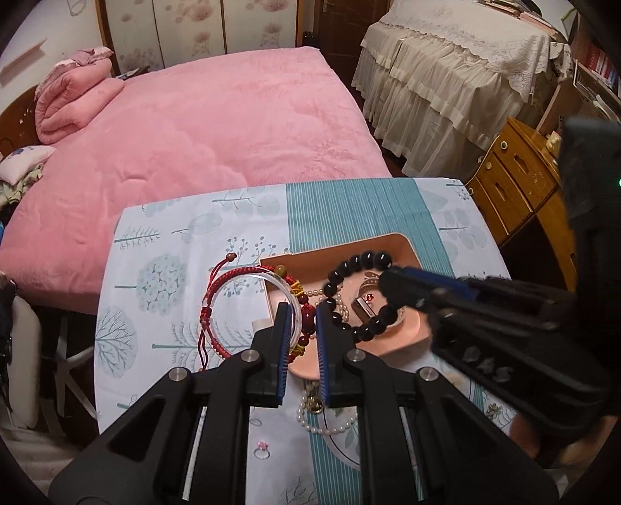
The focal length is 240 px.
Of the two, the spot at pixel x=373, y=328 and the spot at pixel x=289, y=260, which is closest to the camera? the spot at pixel x=373, y=328
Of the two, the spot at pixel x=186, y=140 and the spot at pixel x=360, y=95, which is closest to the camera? the spot at pixel x=186, y=140
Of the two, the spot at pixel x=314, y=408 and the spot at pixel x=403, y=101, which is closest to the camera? the spot at pixel x=314, y=408
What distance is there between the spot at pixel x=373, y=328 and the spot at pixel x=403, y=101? 141.9 cm
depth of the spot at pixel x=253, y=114 72.1 cm
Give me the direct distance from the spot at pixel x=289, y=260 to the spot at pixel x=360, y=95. 228.3 cm
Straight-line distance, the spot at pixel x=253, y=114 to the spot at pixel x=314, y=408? 82.6 cm
